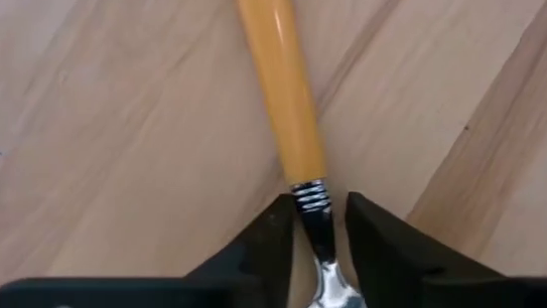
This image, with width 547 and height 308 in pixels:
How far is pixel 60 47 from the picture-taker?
111 millimetres

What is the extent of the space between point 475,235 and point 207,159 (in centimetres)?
8.8

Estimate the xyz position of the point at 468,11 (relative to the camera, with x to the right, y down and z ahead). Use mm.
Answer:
(61, -45, 99)

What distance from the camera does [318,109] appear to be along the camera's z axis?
0.103 meters

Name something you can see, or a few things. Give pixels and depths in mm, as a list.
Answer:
- spoon (284, 91): 96 mm

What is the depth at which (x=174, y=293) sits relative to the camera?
0.035 m

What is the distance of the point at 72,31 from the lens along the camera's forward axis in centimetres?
11.1

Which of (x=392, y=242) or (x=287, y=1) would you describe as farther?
(x=287, y=1)

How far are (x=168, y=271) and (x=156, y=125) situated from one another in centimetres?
4.8

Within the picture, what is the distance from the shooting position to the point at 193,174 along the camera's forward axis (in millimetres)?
105

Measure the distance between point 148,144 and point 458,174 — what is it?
0.100 meters

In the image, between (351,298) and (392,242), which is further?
(351,298)

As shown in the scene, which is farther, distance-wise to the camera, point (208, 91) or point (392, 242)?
point (208, 91)

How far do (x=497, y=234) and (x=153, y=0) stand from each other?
0.133m

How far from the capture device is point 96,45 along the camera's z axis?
0.362ft

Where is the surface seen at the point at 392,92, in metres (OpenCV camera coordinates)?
(0.037, -0.020, 0.101)

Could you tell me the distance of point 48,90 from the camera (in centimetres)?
11.2

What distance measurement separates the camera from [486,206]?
3.87 inches
